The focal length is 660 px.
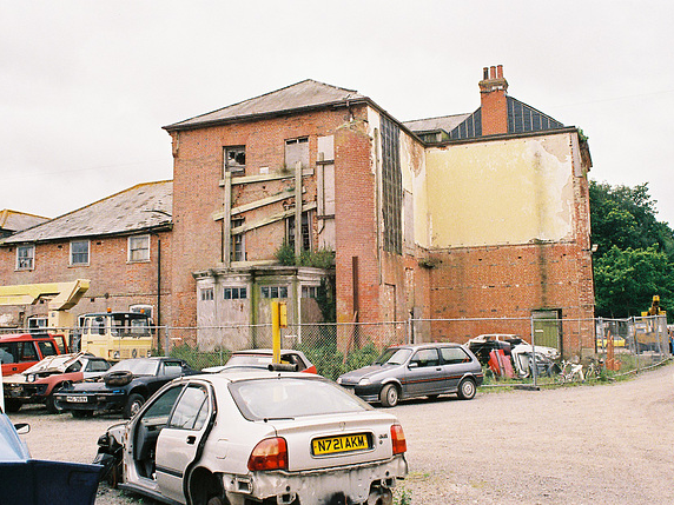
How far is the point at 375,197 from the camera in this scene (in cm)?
2436

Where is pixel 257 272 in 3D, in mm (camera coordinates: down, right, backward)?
(743, -2954, -24375)

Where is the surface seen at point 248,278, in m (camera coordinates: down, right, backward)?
(0.96, -3.31, -24.44)

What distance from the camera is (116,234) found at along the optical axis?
30672 millimetres

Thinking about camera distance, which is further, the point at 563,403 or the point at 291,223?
the point at 291,223

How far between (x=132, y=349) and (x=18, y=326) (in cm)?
1276

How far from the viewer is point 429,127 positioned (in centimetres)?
4056

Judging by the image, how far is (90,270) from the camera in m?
31.3

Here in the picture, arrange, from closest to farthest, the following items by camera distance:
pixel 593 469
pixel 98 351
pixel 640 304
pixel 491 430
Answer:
1. pixel 593 469
2. pixel 491 430
3. pixel 98 351
4. pixel 640 304

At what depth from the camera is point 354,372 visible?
54.6 feet

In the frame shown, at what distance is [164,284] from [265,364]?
16682 millimetres

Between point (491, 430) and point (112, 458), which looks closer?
point (112, 458)

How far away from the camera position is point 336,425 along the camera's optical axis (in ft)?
18.4

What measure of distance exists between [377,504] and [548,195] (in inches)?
976

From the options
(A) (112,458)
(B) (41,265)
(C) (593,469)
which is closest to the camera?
(A) (112,458)

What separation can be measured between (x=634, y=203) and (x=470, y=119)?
34.0 meters

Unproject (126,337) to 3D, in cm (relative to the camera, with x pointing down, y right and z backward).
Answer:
(292, -725, -2263)

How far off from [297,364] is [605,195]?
174 feet

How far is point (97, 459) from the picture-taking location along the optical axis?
24.4 ft

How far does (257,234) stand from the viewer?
26859 mm

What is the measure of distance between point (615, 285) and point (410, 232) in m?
29.4

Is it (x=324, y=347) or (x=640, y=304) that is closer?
(x=324, y=347)

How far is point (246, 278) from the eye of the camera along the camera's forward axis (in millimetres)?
24438
